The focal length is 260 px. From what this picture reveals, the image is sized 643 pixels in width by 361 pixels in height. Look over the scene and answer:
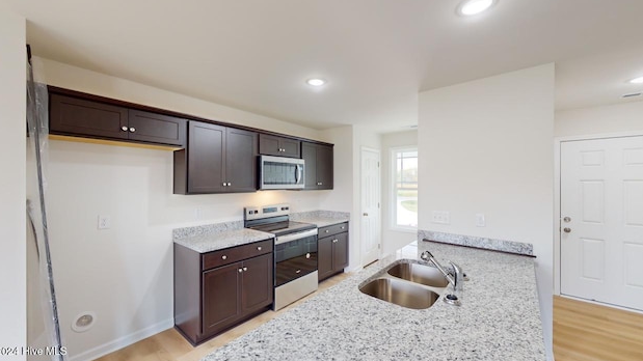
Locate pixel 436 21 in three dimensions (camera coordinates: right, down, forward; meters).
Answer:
(0.65, -0.90, 1.48)

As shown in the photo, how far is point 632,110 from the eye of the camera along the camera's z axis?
9.74ft

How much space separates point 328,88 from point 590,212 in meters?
3.46

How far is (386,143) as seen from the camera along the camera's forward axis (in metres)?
4.90

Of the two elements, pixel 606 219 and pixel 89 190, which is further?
pixel 606 219

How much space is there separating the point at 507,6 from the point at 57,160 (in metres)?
3.15

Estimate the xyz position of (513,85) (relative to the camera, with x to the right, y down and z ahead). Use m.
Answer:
(1.56, -0.77, 2.13)

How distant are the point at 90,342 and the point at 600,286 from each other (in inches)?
208

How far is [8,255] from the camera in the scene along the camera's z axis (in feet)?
4.59

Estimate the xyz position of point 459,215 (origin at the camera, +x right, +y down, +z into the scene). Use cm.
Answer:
(126, 32, 238)

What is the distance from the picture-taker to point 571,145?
327cm

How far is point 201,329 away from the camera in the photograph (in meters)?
2.27

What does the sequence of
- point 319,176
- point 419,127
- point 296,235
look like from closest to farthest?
point 419,127 < point 296,235 < point 319,176

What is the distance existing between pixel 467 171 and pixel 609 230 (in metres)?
2.23

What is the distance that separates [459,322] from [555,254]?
11.0 ft

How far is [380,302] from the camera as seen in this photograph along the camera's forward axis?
1.27m

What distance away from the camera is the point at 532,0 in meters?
1.31

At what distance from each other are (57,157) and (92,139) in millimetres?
302

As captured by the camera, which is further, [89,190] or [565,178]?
[565,178]

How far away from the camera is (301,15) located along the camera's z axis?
143 centimetres

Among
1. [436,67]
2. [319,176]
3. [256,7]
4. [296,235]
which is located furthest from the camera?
[319,176]

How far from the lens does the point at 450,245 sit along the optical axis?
2.36 metres

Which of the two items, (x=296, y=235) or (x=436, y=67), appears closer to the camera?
(x=436, y=67)
